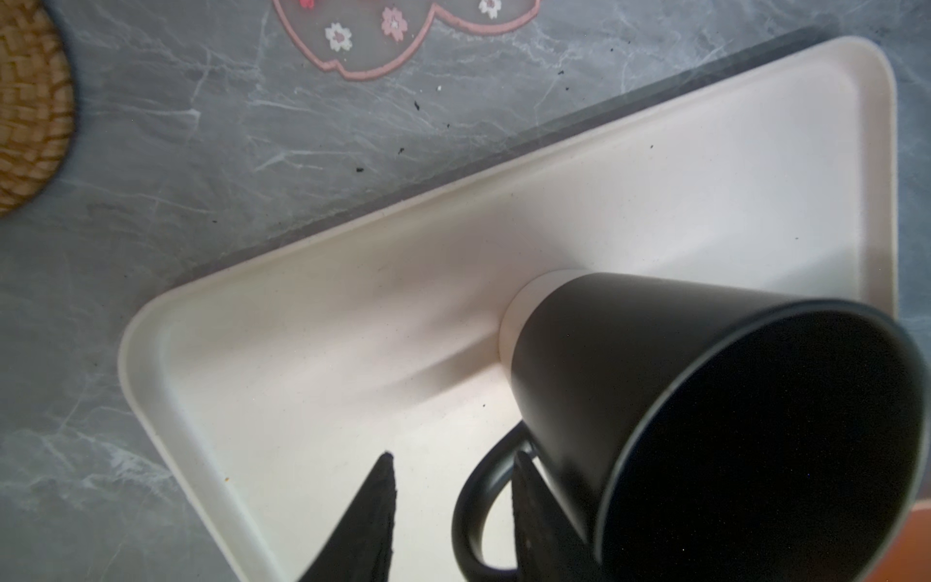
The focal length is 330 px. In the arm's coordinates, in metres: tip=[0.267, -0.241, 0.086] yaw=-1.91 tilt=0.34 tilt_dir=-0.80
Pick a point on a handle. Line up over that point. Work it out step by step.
Handle: pixel (466, 514)
Spot straight below the gripper: (428, 369)
Error right in the picture ≈ 0.004 m
Error up in the picture ≈ -0.015 m
Picture right, in the arm's axes = (cos(yaw), sin(yaw)) = (cos(-1.91), sin(-1.91)) = (-0.333, -0.943)
Picture up, in the arm's axes = (-sin(yaw), cos(yaw)) = (0.943, -0.333)
Move = error right × picture right + error up × picture up = 0.004 × (-0.333, -0.943) + (-0.015) × (0.943, -0.333) = (-0.015, 0.001) m
Target = tip + move = (0.267, -0.241) + (-0.015, 0.001) = (0.252, -0.240) m
Distance to move = √((-0.015)² + 0.001²) = 0.015 m
Lined up already (within 0.02 m)? 0.015 < 0.02, so yes
